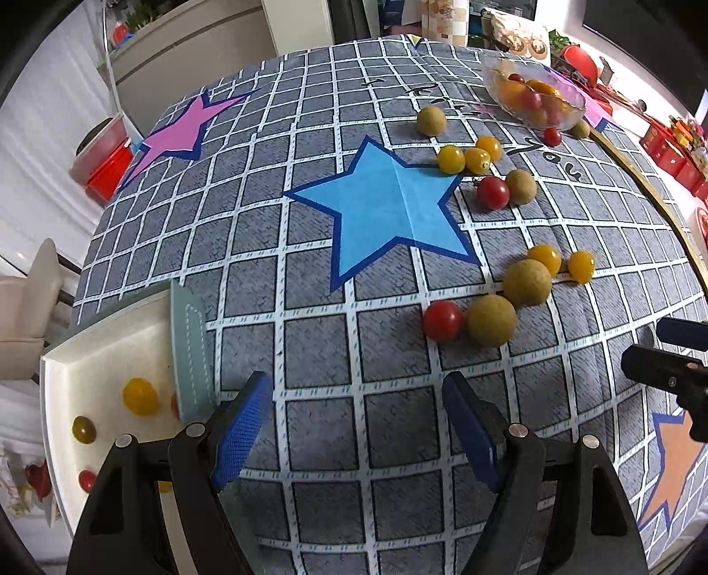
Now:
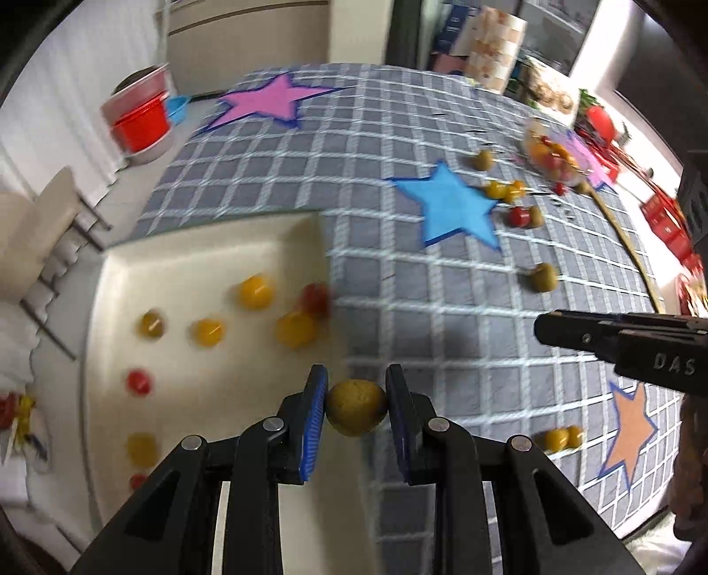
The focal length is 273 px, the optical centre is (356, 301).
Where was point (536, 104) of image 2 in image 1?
[509, 55]
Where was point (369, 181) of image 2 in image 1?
[264, 203]
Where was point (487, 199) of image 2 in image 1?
[441, 177]
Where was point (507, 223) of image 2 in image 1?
[477, 208]
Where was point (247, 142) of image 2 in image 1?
[151, 192]
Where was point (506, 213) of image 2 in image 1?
[475, 192]
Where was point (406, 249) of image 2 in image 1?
[306, 298]
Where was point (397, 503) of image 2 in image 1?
out of view
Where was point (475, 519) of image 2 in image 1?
on the gripper
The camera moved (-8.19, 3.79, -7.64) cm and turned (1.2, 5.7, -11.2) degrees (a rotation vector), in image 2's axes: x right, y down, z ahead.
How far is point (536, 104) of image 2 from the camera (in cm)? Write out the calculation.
Same point in image 1: (509, 55)
Lens distortion: too large to triangulate
Depth ≈ 84.8 cm
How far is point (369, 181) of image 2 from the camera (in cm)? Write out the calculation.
Same point in image 1: (264, 203)
Lens distortion: too large to triangulate
Depth ≈ 24.9 cm
